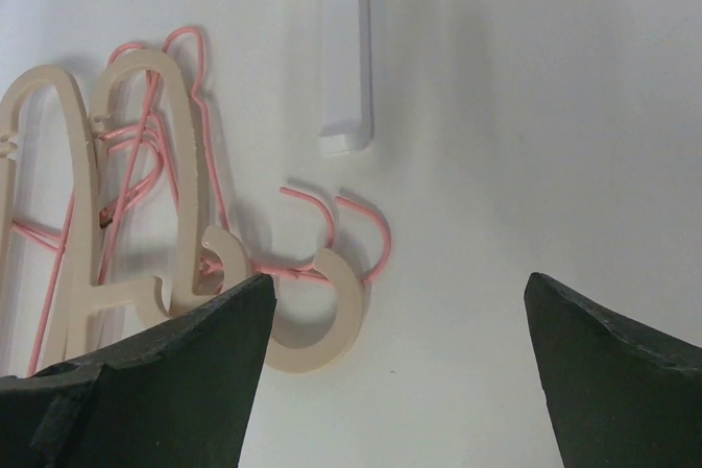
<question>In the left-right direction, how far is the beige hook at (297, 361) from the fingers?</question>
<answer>61 mm to the left</answer>
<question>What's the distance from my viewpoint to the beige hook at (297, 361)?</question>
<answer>~265 mm</answer>
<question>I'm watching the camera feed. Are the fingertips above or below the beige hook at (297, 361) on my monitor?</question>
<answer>above</answer>
